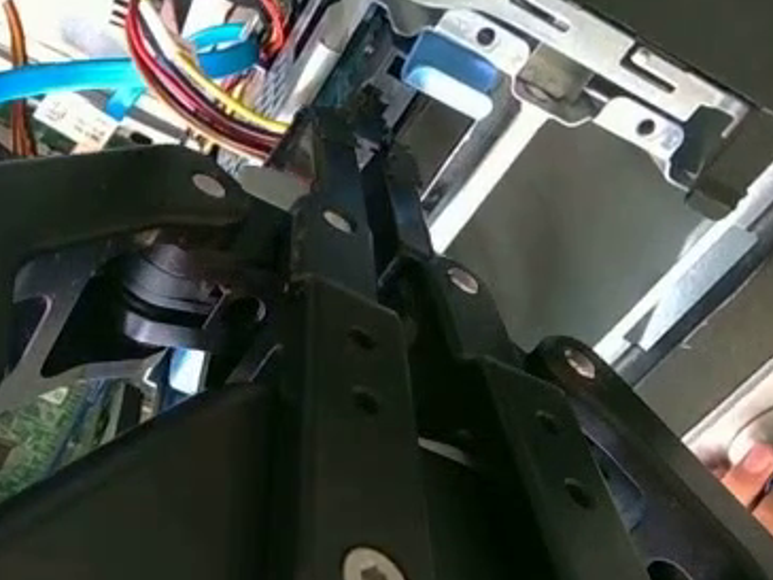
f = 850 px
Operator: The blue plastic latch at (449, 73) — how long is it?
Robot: 1.6cm
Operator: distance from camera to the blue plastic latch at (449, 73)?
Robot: 14.8cm
